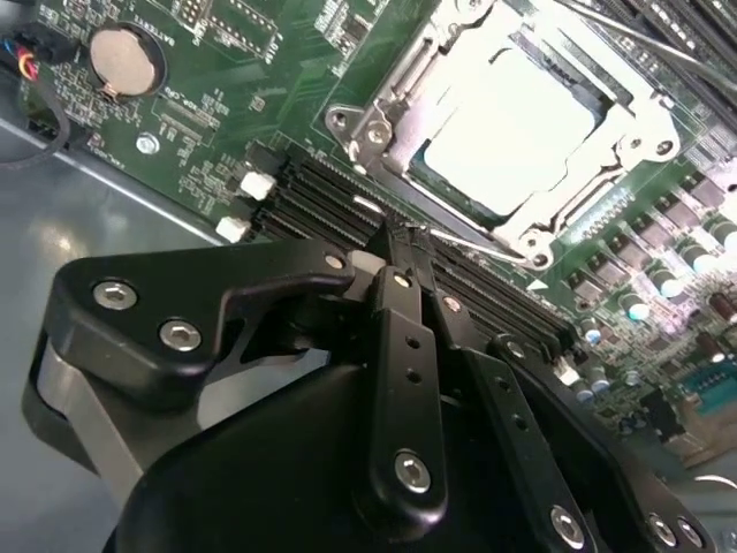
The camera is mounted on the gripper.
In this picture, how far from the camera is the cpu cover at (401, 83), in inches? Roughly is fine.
It's about 6 in away.

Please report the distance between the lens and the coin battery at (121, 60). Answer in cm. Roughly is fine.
Roughly 14 cm.

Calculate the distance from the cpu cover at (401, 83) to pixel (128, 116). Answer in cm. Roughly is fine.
About 9 cm, straight-line.

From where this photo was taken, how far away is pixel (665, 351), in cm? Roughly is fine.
It's about 20 cm away.

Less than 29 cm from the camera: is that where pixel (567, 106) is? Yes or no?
Yes

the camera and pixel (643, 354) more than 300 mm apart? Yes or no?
No

